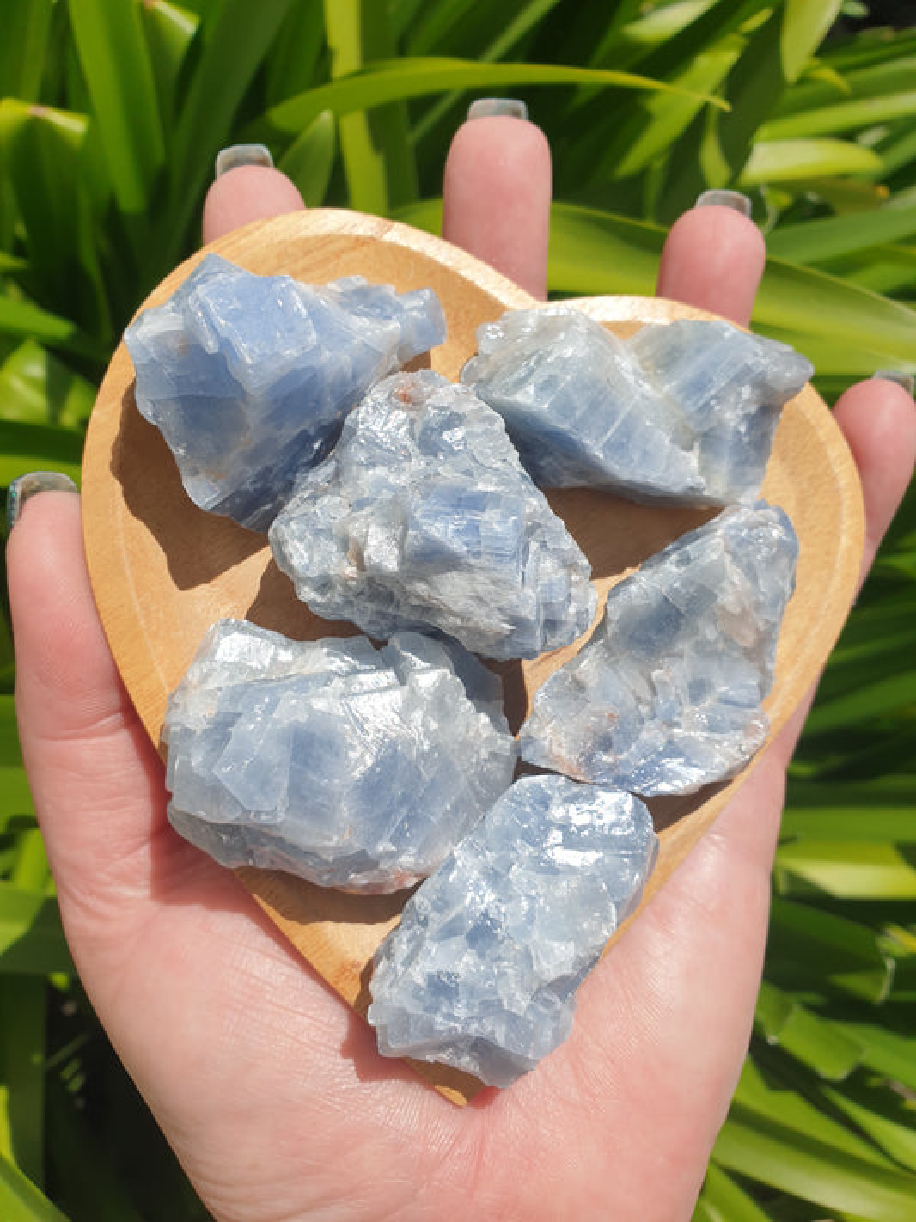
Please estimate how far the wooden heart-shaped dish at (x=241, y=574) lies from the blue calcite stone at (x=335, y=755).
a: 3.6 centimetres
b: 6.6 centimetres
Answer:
a: 3.6 centimetres
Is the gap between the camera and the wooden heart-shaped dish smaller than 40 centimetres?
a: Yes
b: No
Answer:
a: Yes
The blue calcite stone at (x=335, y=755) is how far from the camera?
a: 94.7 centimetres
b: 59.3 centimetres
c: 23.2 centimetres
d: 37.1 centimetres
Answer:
c: 23.2 centimetres
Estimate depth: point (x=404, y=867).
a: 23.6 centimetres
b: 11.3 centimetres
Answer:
a: 23.6 centimetres
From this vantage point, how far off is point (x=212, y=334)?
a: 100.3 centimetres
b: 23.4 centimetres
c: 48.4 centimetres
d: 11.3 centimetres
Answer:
b: 23.4 centimetres
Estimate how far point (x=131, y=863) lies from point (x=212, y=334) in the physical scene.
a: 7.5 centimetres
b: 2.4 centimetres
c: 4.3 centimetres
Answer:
a: 7.5 centimetres
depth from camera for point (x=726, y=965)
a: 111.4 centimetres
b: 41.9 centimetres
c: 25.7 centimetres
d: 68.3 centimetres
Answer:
c: 25.7 centimetres
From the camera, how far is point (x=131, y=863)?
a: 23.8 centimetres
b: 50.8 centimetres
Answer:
a: 23.8 centimetres
